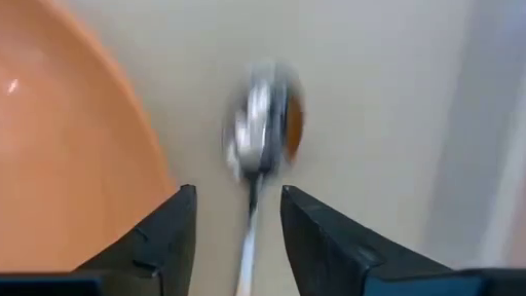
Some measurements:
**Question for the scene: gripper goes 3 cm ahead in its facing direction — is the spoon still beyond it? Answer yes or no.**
Yes.

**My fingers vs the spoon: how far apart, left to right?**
1.3 cm to the right.

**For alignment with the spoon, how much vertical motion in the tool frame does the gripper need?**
0.7 cm up.

